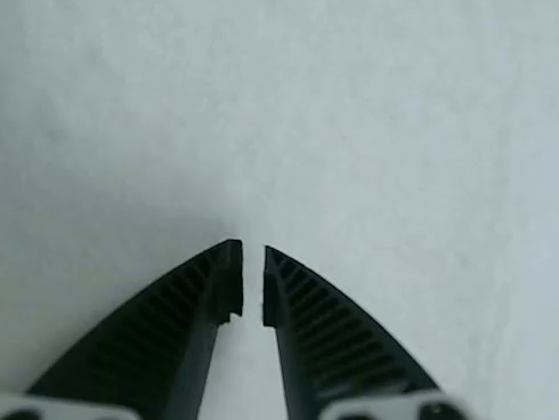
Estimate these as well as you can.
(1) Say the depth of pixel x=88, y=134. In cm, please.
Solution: 13.9 centimeters from the camera.
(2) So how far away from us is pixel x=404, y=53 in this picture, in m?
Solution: Maybe 0.152 meters.
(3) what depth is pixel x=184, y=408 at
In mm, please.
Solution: It's roughly 94 millimeters from the lens.
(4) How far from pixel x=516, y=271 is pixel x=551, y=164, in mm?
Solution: Best guess: 34 millimeters.
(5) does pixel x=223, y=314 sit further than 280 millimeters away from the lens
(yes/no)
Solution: No
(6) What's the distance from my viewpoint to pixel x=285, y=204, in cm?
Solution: I'd say 14.5 centimeters.
